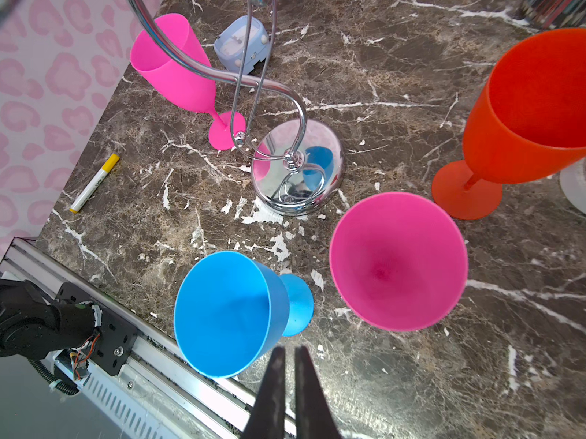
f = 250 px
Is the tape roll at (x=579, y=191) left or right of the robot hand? right
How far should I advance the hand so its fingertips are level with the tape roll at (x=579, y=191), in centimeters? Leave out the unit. 18.3
